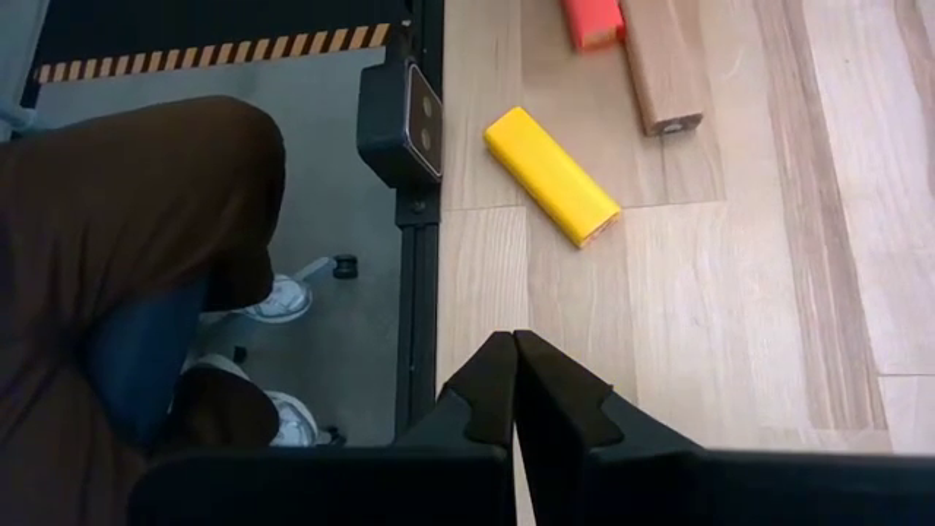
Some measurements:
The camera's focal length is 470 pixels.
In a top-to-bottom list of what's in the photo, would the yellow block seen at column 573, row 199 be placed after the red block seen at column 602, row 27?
yes
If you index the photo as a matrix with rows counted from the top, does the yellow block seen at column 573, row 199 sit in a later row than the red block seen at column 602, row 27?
yes
